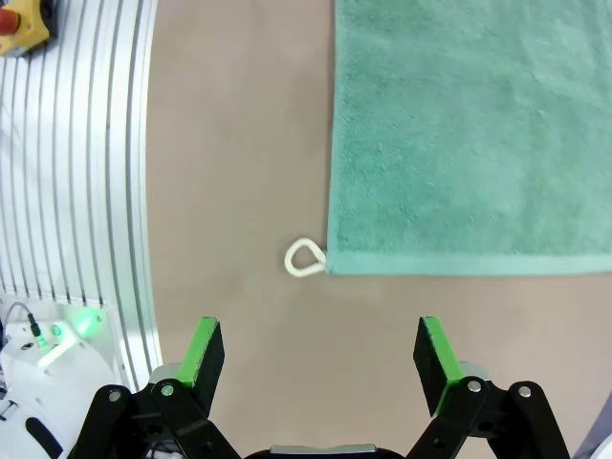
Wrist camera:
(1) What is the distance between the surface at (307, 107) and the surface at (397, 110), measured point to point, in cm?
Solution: 6.5 centimeters
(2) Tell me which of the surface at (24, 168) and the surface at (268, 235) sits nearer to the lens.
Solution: the surface at (268, 235)
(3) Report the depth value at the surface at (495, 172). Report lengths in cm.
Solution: 24.9 centimeters
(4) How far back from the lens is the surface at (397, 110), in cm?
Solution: 23.6 centimeters
